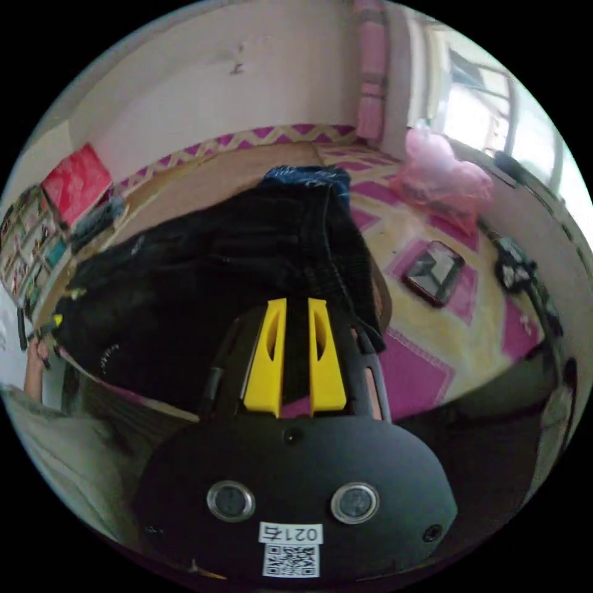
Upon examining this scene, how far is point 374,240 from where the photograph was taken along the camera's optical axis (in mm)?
380

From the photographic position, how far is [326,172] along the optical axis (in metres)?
0.561

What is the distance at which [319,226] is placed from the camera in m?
0.348

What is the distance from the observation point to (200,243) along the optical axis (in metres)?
0.382

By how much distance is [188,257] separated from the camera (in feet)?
1.173

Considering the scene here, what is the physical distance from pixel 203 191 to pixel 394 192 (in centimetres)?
84.5

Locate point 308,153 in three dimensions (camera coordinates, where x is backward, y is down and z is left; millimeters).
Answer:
(-984, -1055, -80)

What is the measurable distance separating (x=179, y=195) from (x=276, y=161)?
1.988ft

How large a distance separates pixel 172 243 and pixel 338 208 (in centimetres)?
45.3

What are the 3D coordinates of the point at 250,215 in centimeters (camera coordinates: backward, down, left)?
(-40.6, -21.9, 11.9)

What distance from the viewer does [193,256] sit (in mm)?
356

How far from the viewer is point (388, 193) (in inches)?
21.36

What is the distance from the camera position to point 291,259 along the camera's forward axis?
31.2 centimetres

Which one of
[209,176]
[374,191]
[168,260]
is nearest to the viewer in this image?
[168,260]

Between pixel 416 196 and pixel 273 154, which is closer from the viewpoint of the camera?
pixel 416 196

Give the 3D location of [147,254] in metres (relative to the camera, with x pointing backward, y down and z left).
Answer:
(-0.401, -0.145, 0.449)

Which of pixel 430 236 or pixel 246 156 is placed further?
pixel 246 156

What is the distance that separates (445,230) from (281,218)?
1.645ft

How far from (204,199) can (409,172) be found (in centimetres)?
82.1

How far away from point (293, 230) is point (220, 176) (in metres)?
0.819

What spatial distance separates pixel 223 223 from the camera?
41.3cm

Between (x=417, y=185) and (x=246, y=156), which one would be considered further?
(x=246, y=156)

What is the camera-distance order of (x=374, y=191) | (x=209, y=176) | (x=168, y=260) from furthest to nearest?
(x=209, y=176)
(x=374, y=191)
(x=168, y=260)
